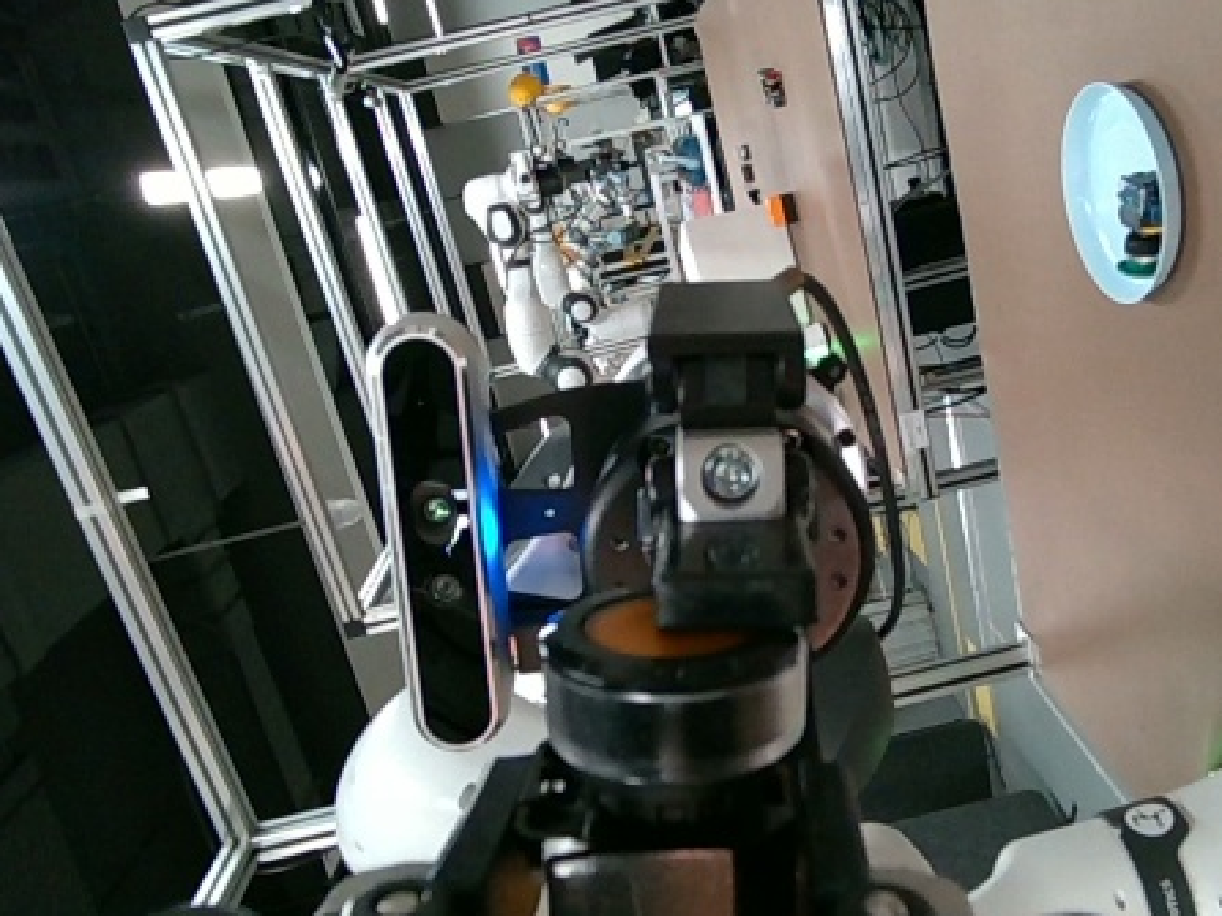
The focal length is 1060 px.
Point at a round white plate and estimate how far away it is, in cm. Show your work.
Position in the image: (1116, 135)
Endpoints: (1110, 87), (1134, 301)
Span in the image = sqrt((1134 - 1110)^2 + (301 - 87)^2) = 215 px
Real span: about 18.1 cm
Depth = focal length * real span / span in the image = 1060 * 18.1 / 215 = 89.2 cm
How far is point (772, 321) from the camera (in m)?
0.172
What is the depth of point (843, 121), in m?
1.997
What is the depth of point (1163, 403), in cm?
92.4
